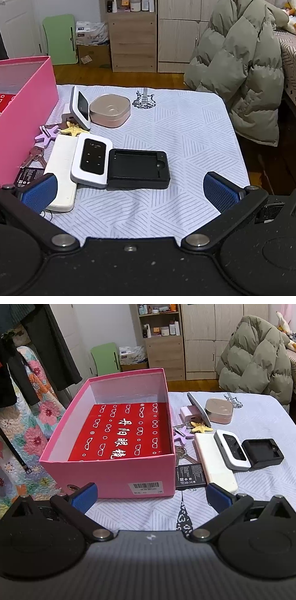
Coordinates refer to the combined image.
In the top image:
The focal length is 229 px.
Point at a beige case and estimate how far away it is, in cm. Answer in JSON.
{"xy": [110, 110], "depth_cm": 42.8}
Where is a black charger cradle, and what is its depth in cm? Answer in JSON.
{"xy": [139, 168], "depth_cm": 32.5}
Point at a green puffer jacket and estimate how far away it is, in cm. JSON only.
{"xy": [239, 64], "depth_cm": 81.2}
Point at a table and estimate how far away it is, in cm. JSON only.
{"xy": [182, 132], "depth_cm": 41.4}
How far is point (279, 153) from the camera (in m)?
0.913
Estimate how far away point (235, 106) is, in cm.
98.2
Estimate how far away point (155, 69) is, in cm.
219.3
